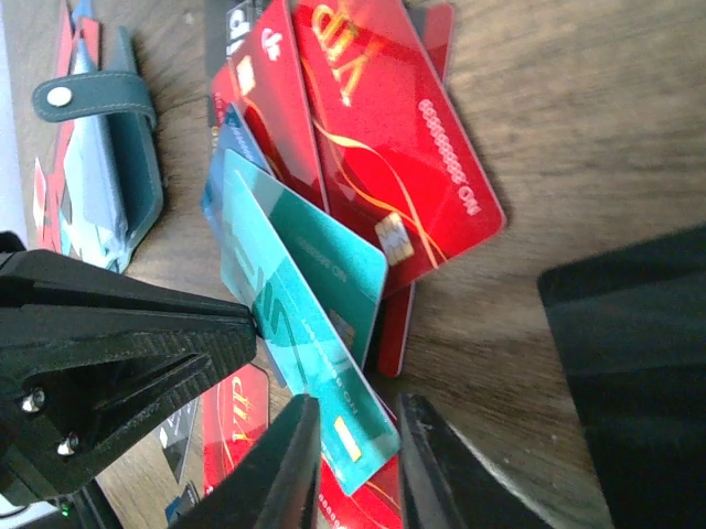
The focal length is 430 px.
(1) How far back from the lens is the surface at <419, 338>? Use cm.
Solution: 10.2 cm
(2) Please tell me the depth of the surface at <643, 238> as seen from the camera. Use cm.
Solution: 6.7 cm
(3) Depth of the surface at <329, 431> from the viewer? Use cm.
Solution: 11.4 cm
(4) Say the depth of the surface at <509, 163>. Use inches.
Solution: 3.2 in
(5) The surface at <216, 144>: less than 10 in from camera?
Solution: yes
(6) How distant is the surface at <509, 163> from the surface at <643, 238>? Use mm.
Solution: 26 mm
